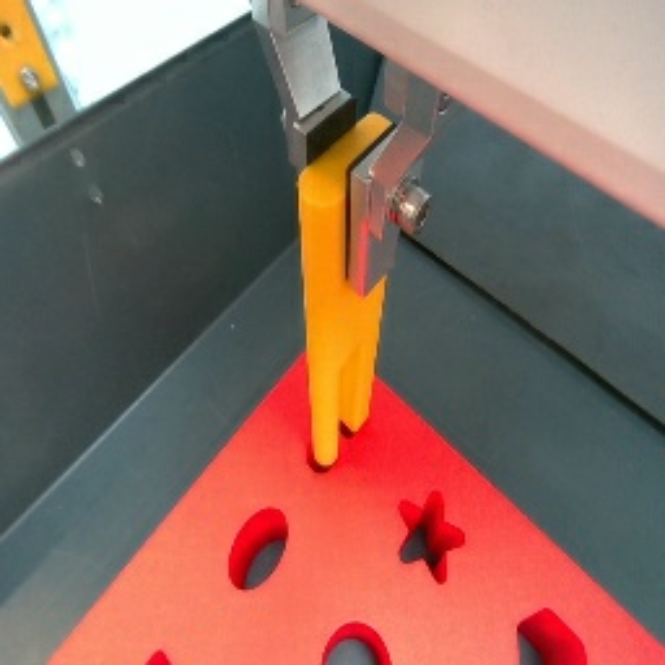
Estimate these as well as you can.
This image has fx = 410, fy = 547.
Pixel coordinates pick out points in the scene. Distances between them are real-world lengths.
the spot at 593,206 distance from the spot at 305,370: 23.6 cm
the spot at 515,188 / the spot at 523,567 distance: 22.4 cm
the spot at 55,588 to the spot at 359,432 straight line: 20.7 cm
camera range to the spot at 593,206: 30.3 cm
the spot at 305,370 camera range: 27.0 cm
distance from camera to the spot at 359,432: 24.9 cm
